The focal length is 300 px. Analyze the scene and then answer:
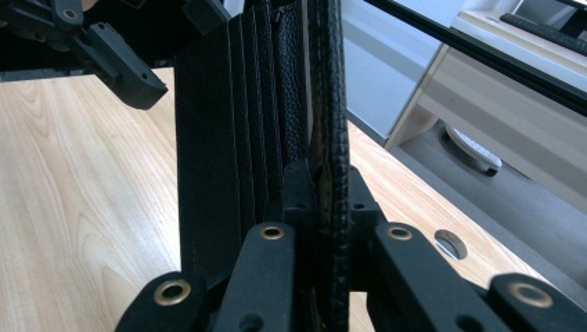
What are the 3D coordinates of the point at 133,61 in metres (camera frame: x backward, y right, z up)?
(-0.143, -0.076, 0.050)

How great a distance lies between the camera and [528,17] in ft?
4.720

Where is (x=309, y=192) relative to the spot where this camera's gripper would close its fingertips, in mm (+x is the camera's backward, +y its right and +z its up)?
(26, -4, -1)

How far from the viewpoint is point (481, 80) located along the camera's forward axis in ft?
3.780

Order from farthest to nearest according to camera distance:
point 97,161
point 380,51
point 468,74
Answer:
point 380,51
point 468,74
point 97,161

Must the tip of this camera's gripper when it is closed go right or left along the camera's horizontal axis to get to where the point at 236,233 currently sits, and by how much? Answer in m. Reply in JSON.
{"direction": "left", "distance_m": 0.039}

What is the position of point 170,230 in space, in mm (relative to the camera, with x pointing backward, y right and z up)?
(-330, -134, -71)

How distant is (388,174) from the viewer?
19.92 inches

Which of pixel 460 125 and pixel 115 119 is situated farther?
pixel 460 125

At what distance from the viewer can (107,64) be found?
141 millimetres

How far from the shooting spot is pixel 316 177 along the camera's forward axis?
3.29 inches

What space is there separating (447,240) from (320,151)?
1.388ft

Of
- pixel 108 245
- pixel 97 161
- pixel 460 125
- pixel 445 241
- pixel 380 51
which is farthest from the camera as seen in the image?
pixel 380 51

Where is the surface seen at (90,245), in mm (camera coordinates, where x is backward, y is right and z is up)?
(-296, -200, -79)

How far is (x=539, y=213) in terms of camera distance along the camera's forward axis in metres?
1.467

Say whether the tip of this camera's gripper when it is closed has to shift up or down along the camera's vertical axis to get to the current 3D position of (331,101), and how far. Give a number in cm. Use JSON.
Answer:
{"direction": "up", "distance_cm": 2.3}

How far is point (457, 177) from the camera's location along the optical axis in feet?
5.005

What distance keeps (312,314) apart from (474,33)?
4.327 feet

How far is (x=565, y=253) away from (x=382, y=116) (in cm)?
98.8

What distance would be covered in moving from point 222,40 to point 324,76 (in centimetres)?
12.1

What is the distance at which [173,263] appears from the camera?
11.99 inches

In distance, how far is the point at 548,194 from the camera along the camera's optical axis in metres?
1.625

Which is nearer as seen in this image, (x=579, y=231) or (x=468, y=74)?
(x=468, y=74)

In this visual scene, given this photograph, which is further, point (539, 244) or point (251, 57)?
point (539, 244)

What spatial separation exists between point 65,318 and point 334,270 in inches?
11.16

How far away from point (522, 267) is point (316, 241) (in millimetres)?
488

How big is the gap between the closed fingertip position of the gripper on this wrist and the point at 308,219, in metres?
0.036
